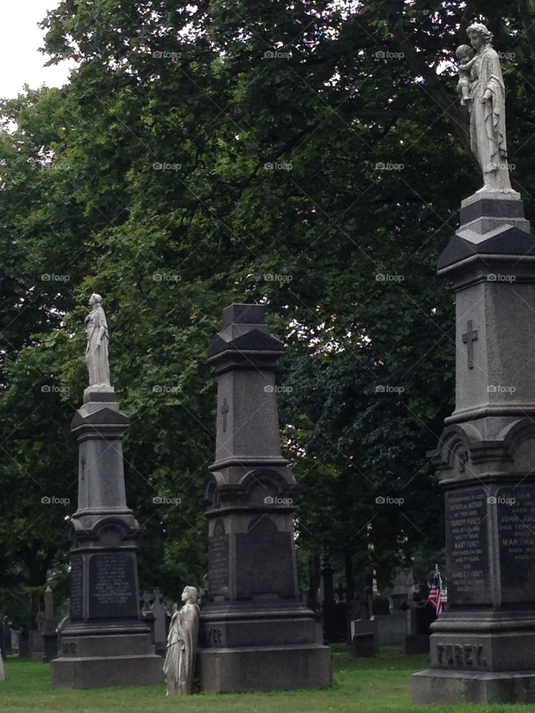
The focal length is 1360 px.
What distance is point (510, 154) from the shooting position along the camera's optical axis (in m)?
23.5

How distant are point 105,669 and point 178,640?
537cm

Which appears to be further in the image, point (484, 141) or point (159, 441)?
point (159, 441)

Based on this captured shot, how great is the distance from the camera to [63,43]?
25.4 meters

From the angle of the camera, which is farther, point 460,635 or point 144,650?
point 144,650

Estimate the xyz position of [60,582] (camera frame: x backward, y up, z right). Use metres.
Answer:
(-42.53, -7.04, -6.45)

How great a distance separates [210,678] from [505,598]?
604 cm

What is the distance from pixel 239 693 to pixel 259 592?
131 centimetres

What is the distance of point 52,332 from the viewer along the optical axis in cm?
3152

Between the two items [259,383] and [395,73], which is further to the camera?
[395,73]

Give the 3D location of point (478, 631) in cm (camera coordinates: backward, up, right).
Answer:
(-1224, -247, 190)

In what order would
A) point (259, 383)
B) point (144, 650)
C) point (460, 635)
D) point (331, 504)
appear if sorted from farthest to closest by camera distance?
point (331, 504), point (144, 650), point (259, 383), point (460, 635)

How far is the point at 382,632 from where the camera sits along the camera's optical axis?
3625cm

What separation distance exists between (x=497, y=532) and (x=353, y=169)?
13.8 meters

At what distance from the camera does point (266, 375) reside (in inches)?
707

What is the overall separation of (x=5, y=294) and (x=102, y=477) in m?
17.3

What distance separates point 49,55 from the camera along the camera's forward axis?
2581 centimetres

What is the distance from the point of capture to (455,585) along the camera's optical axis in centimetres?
1284

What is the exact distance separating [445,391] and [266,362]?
10.7m

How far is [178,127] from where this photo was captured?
2473cm

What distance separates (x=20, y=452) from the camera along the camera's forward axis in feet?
124

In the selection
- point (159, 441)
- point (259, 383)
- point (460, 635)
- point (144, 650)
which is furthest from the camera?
point (159, 441)

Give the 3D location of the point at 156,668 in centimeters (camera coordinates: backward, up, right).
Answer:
(-2291, -524, -187)
